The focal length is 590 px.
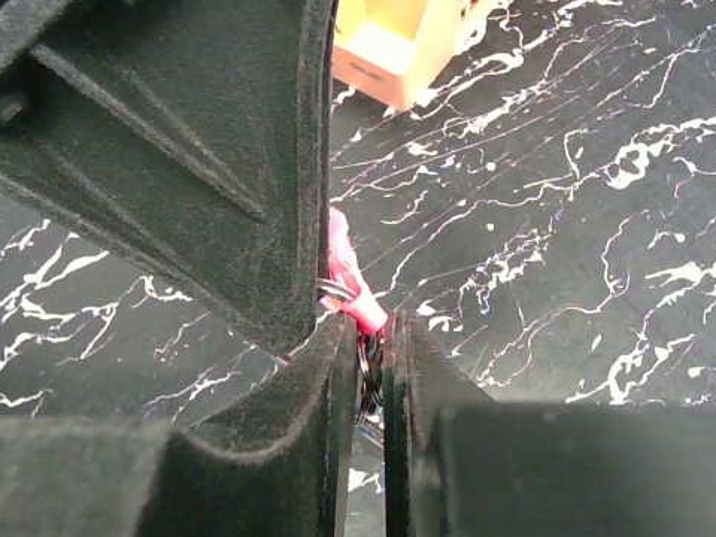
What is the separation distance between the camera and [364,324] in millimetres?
150

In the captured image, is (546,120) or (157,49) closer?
(157,49)

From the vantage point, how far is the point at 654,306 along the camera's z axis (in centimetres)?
35.8

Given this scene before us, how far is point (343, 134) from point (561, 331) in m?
0.21

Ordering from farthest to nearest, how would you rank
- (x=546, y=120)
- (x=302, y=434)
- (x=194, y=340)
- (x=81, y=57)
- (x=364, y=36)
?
1. (x=364, y=36)
2. (x=546, y=120)
3. (x=194, y=340)
4. (x=81, y=57)
5. (x=302, y=434)

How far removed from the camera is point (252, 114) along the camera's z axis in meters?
0.10

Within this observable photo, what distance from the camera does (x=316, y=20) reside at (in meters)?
0.09

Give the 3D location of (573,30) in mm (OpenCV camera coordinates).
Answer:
(174, -192, 454)

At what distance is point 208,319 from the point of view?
400 mm

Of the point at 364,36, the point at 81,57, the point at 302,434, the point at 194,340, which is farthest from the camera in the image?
the point at 364,36

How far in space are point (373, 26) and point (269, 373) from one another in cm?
29.2

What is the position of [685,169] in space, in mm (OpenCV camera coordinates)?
(230, -70, 393)

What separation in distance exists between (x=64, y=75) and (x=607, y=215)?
0.37 meters

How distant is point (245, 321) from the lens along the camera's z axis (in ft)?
0.40

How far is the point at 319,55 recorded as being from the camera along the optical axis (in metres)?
0.10

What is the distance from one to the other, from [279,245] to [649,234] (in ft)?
1.10

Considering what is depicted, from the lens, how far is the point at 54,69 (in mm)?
87

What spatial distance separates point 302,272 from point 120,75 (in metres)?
0.05

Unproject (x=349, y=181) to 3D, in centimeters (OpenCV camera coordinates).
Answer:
(-0.5, -6.3, 42.7)

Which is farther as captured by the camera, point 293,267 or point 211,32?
point 293,267

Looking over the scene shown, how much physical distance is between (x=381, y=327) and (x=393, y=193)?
0.903 ft

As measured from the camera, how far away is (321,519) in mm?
78

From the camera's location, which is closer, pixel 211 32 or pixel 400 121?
pixel 211 32
